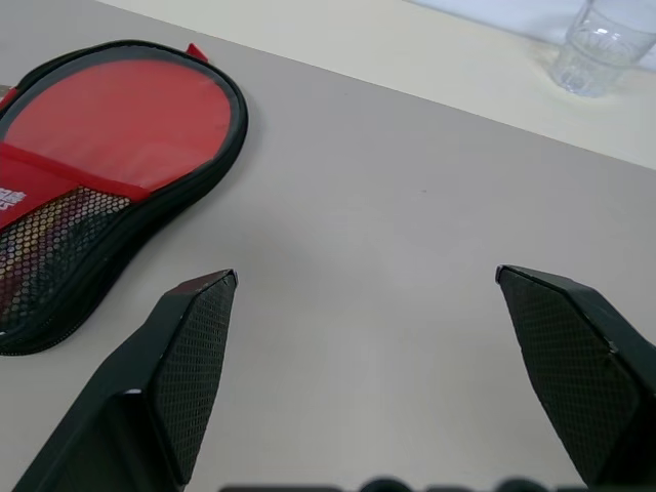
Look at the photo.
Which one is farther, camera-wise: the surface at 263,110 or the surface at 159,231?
the surface at 263,110

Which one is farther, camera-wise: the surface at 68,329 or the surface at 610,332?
the surface at 68,329

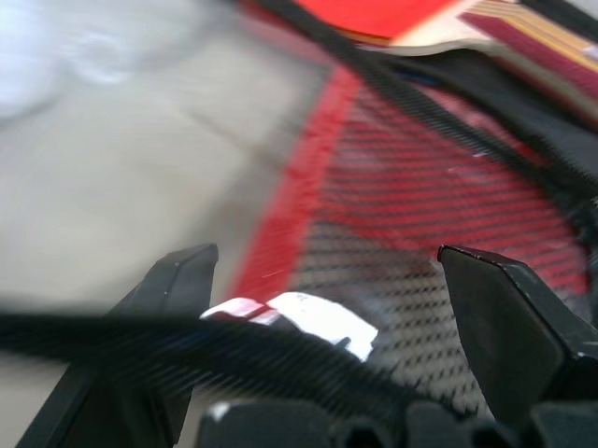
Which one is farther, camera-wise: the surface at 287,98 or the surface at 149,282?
the surface at 287,98

